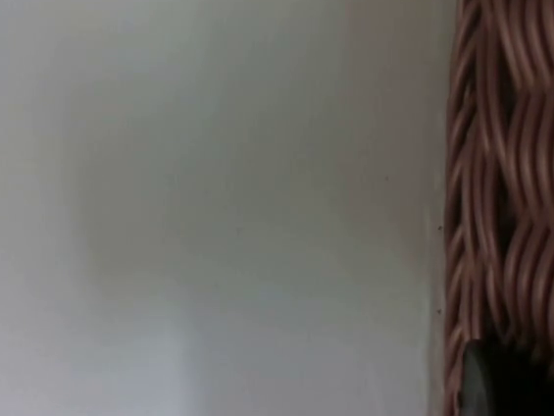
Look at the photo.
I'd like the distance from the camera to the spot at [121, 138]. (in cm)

12.2cm.

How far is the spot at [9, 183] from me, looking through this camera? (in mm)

116mm.

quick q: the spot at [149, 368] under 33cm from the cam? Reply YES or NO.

YES.

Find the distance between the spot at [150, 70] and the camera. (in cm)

12.1cm.

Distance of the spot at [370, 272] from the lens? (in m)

0.149m.

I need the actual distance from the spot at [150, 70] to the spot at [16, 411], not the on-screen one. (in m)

0.074m.

